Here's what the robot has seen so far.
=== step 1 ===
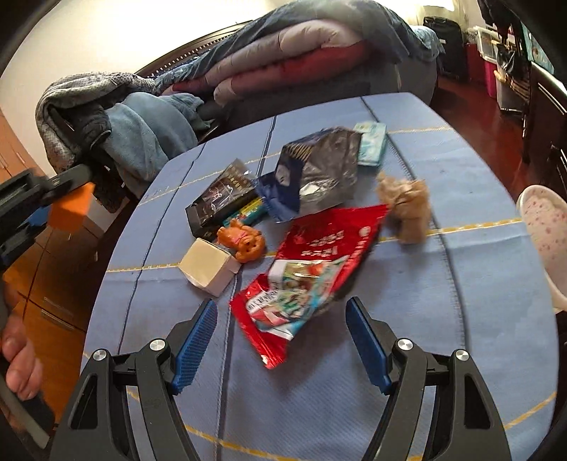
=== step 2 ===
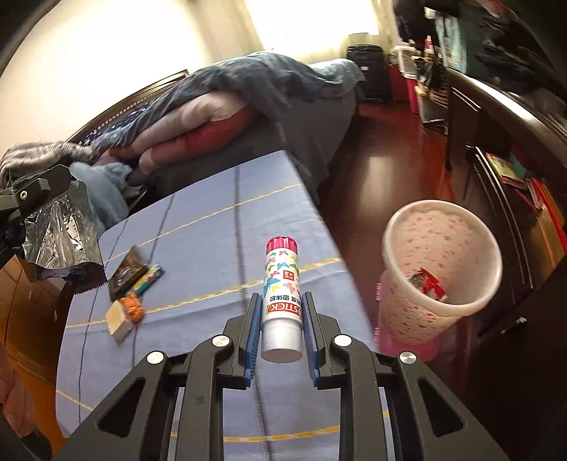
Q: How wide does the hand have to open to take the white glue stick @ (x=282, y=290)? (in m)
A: 0.020 m.
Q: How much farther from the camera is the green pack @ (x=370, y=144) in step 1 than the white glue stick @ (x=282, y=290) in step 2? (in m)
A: 0.090 m.
